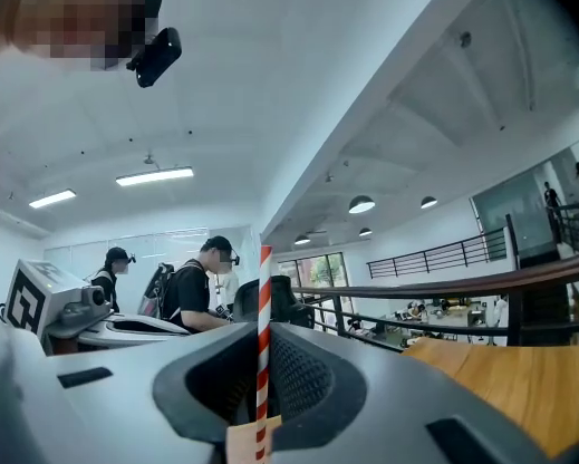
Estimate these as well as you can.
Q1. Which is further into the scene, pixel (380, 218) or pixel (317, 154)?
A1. The more distant is pixel (380, 218).

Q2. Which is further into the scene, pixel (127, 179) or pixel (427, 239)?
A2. The more distant is pixel (427, 239).

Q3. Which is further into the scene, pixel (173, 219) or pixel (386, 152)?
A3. The more distant is pixel (386, 152).

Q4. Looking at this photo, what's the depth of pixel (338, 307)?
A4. About 4.8 ft.

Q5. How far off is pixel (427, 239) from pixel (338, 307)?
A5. Around 19.7 ft.

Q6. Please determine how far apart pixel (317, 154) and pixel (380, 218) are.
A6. About 21.4 ft apart.

